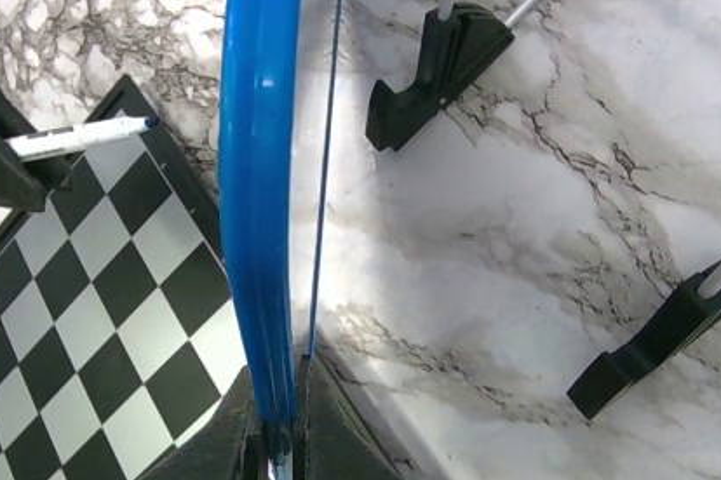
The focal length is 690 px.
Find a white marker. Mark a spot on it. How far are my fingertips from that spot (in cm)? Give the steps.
Where the fingertips would meet: pixel (286, 382), depth ≈ 14.9 cm
White marker: pixel (72, 140), depth ≈ 25.8 cm
Ahead = object depth − fingertip depth = 25.8 − 14.9 = 10.9 cm
Right of the fingertips ≈ -8.6 cm
Down from the fingertips ≈ -7.7 cm
Distance = √(ahead² + right² + down²) = √(10.9² + (-8.6)² + (-7.7)²) = 15.9 cm
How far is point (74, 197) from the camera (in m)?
0.398
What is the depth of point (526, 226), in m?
0.285
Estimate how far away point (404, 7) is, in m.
0.331
